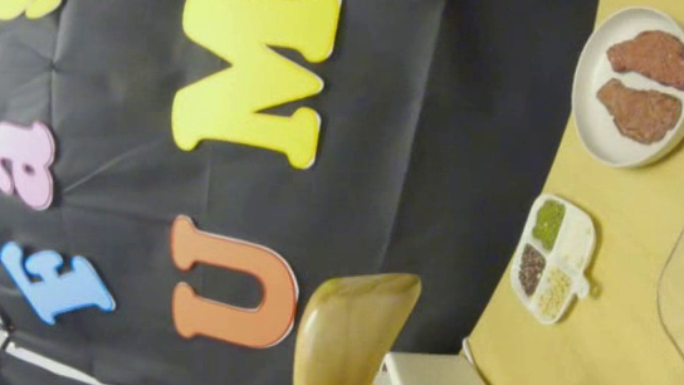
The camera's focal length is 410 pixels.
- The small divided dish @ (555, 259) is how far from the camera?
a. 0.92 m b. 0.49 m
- b
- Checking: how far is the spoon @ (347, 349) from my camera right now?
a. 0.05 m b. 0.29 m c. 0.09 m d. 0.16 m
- c
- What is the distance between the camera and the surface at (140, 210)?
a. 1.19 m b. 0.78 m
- b
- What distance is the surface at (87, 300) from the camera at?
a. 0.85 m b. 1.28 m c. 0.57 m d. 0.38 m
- a
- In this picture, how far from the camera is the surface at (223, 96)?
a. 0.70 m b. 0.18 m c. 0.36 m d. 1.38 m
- a
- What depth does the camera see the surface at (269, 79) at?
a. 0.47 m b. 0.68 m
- b
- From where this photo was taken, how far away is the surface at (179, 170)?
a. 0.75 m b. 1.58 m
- a
